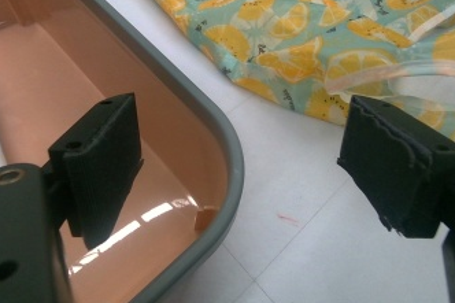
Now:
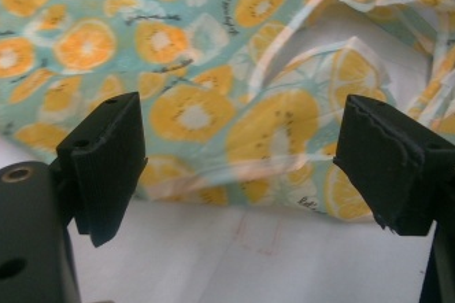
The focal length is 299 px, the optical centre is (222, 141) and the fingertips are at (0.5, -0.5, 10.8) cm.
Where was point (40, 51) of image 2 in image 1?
out of view
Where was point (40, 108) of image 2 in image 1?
[235, 14]
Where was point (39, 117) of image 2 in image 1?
[231, 21]
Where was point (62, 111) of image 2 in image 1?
[250, 21]
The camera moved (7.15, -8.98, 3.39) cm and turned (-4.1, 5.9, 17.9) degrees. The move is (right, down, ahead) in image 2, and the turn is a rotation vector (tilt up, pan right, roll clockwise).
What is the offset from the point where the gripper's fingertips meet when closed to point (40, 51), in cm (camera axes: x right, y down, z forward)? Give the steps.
Match in image 1: out of view, so can't triangulate
Depth ≈ 23.8 cm
Right of the camera ≈ -14.7 cm
Down from the camera ≈ -7.3 cm
From the fingertips = (right, down, depth) - fingertips = (-14.7, -7.3, 23.8) - (0.5, -0.5, 10.8) = (-15.2, -6.8, 13.0) cm
Between the fingers? no
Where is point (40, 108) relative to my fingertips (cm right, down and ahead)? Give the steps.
Match in image 1: (235, 14)
Lens distortion: small
With the camera's turn undone = (235, 14) rotated by (4.1, -5.9, -17.9) degrees = (160, -6)
Parallax in x = 160 - 40 = 120 px
Pixels from centre = 160 - 222 = -62 px
Depth = (focal length × move right - pixels from centre × move ahead) / parallax = (299 × 7.15 - (-62) × 3.39) / 120 = (2137.85 - (-210.18)) / 120 = 2348.03 / 120 = 19.6 cm
Right of the camera ≈ -12.1 cm
Down from the camera ≈ -2.2 cm
From the fingertips = (right, down, depth) - fingertips = (-12.1, -2.2, 19.6) - (0.5, -0.5, 10.8) = (-12.6, -1.7, 8.8) cm
Between the fingers? no
